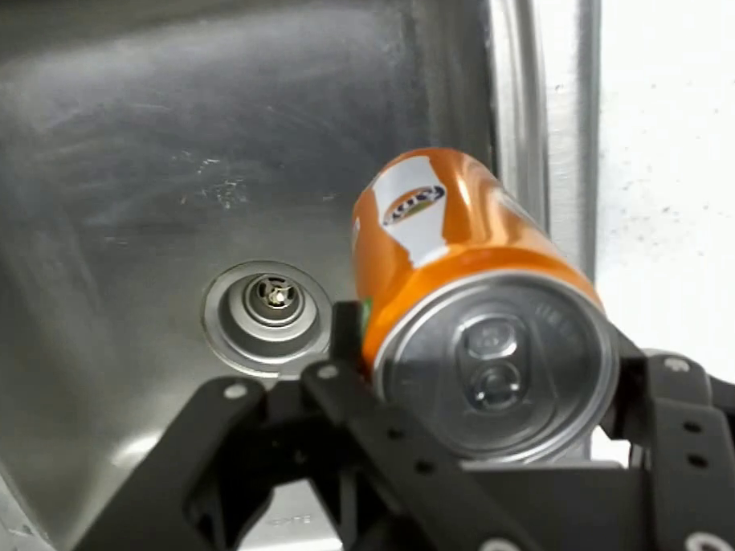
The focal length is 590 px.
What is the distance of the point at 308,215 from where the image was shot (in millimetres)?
466

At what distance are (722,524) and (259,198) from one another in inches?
16.33

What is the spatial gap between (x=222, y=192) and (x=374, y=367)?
0.35 metres

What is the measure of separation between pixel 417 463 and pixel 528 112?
0.24m

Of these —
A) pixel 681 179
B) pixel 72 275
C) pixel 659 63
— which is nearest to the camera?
pixel 659 63

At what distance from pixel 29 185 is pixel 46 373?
15.8 cm

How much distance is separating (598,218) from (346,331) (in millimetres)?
230

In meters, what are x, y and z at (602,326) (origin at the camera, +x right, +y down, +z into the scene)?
(0.051, 0.011, 0.129)

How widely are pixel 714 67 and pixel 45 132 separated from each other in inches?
16.71

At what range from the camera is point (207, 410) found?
11.0 cm

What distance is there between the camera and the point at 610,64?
11.43 inches

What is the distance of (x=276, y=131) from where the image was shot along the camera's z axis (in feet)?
1.42

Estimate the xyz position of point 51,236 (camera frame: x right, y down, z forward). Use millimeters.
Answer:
(-252, -31, 465)

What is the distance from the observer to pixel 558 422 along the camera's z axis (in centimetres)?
13.7

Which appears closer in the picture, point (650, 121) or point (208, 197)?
point (650, 121)

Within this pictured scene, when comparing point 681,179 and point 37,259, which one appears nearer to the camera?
point 681,179

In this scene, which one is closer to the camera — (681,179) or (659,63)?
(659,63)

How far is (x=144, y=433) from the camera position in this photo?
55.8 centimetres

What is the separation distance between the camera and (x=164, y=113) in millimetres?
424

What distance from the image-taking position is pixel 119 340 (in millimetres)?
520

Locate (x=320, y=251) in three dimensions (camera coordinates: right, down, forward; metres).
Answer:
(-0.038, -0.019, 0.482)

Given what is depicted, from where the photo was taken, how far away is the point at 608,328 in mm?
130

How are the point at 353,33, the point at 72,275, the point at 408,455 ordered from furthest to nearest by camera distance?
the point at 72,275 → the point at 353,33 → the point at 408,455
